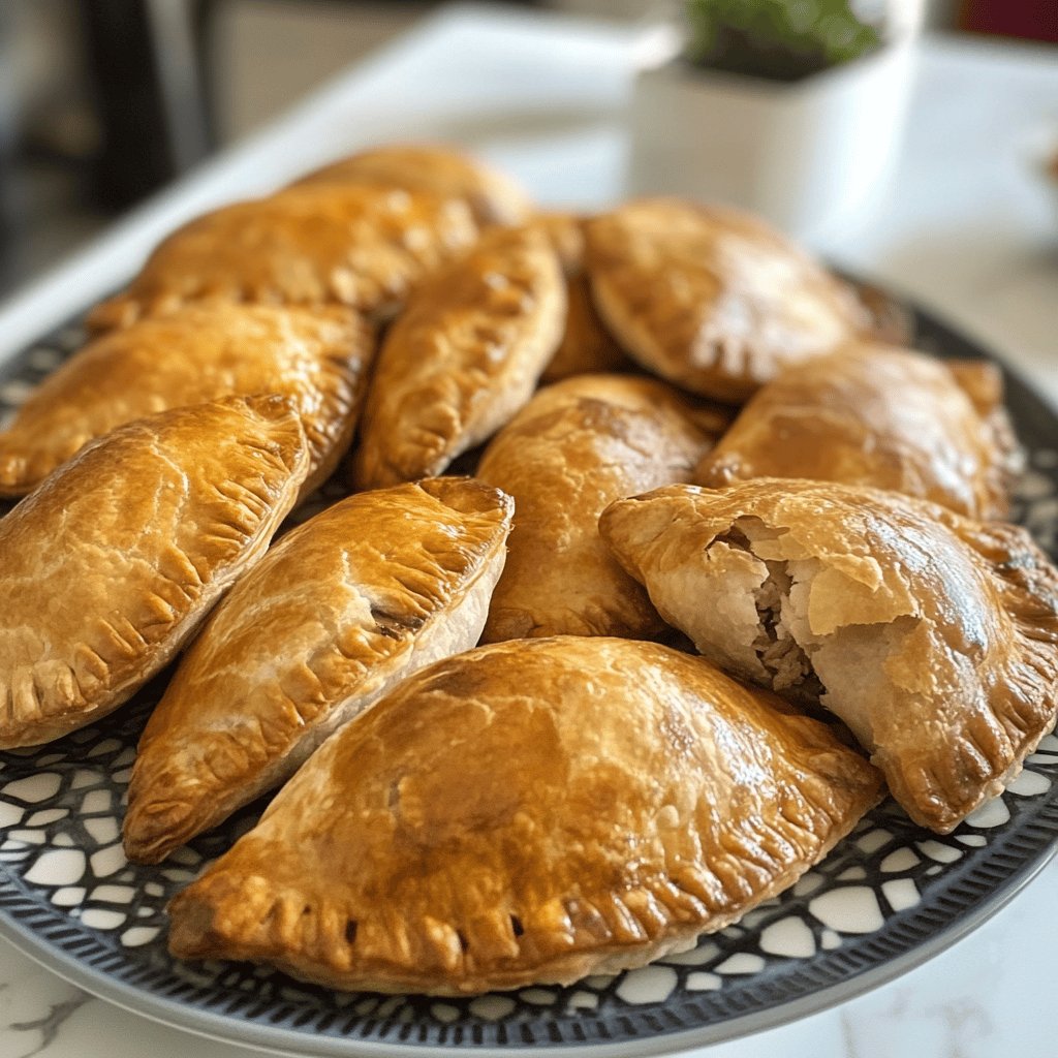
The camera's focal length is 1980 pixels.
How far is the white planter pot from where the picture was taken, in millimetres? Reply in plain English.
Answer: The white planter pot appears at a camera distance of 795 mm.
